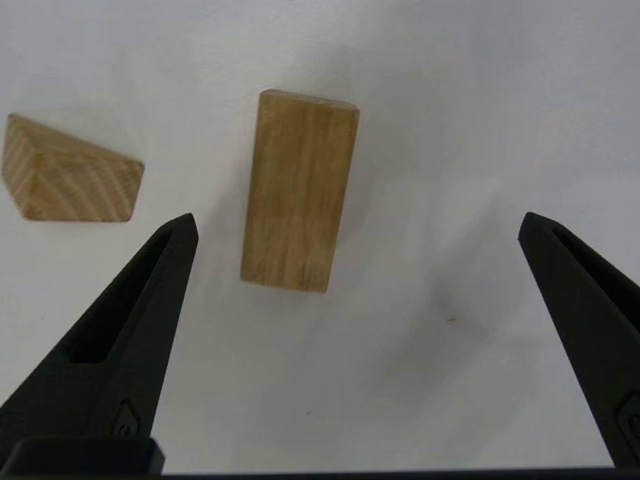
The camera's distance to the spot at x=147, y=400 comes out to 85 millimetres.
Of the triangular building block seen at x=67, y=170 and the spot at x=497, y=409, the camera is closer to the triangular building block seen at x=67, y=170.
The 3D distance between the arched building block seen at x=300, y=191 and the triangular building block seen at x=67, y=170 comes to 77 millimetres.
